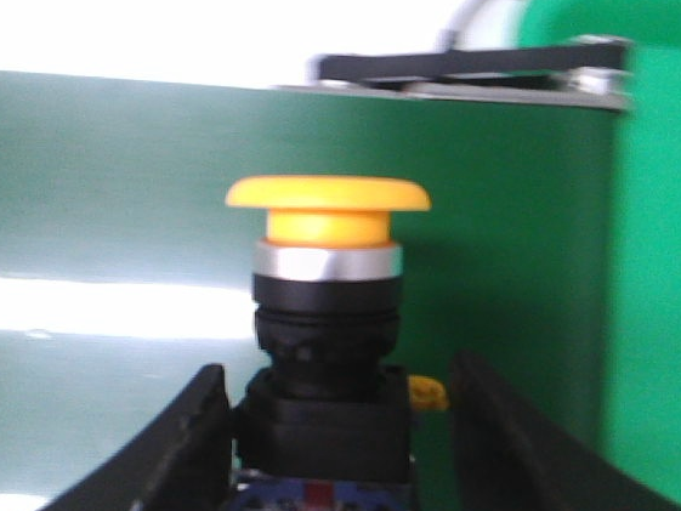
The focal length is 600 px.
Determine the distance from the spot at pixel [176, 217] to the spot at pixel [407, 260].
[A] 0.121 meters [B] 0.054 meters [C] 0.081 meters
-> C
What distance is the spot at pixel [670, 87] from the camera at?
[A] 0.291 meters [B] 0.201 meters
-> A
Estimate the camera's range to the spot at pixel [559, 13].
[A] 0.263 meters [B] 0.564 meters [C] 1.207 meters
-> A
